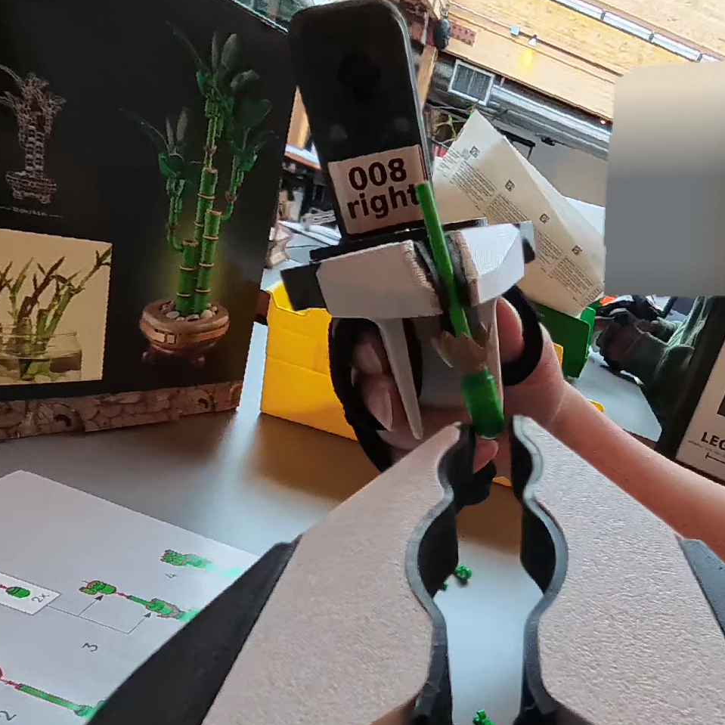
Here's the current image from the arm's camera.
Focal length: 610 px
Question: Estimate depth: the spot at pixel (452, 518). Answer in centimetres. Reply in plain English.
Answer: From the viewpoint of this photo, the spot at pixel (452, 518) is 10.2 cm away.

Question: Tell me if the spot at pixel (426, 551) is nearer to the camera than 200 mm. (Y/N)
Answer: Y

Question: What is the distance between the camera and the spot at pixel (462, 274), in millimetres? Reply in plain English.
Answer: The depth of the spot at pixel (462, 274) is 141 mm.

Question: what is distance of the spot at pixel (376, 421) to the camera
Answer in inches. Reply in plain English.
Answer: Seen from the camera, the spot at pixel (376, 421) lies at a depth of 8.6 in.

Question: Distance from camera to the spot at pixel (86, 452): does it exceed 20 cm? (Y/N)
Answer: Y

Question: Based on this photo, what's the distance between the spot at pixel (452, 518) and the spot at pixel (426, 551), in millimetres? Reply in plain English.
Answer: Measured in 3D, the distance from the spot at pixel (452, 518) to the spot at pixel (426, 551) is 11 mm.

